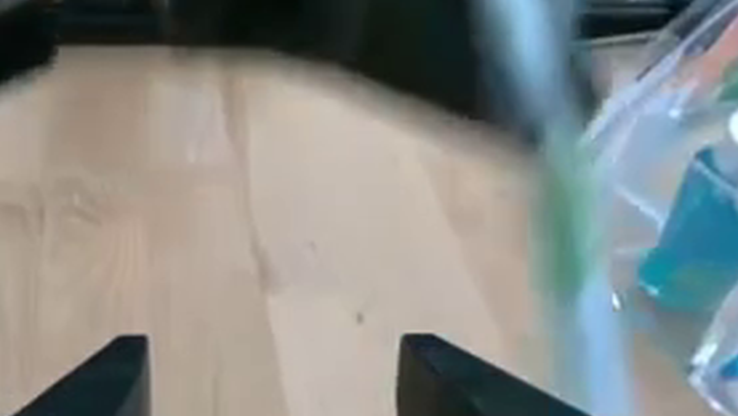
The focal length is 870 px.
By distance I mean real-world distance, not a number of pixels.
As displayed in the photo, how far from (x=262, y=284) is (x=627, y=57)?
1.017 feet

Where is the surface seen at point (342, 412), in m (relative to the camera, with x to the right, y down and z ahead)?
(-0.011, 0.075, 0.318)

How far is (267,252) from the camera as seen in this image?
1.237 ft

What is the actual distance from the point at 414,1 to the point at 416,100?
1.9 centimetres

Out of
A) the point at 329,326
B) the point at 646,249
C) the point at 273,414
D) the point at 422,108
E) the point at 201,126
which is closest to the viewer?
the point at 422,108

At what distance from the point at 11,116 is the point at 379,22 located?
330 millimetres

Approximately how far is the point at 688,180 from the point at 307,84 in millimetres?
212

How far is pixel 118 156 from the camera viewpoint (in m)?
0.411

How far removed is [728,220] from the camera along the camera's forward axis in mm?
341

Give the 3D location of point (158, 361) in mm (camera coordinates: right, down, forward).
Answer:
(-80, 59, 319)

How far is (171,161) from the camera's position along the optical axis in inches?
16.38

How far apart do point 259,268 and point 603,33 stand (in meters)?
0.313

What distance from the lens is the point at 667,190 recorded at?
399 mm

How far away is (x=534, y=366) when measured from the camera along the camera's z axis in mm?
354

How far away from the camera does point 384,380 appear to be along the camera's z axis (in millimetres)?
334

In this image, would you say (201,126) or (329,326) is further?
(201,126)

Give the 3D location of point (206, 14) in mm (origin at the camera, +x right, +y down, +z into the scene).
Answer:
(-33, -38, 169)

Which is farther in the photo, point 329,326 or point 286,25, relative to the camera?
point 329,326

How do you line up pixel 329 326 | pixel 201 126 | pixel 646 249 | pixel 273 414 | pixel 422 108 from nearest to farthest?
pixel 422 108, pixel 273 414, pixel 329 326, pixel 646 249, pixel 201 126

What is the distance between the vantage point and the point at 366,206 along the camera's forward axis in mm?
414

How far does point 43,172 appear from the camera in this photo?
39.2 centimetres

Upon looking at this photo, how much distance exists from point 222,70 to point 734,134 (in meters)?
0.265

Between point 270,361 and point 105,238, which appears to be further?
point 105,238
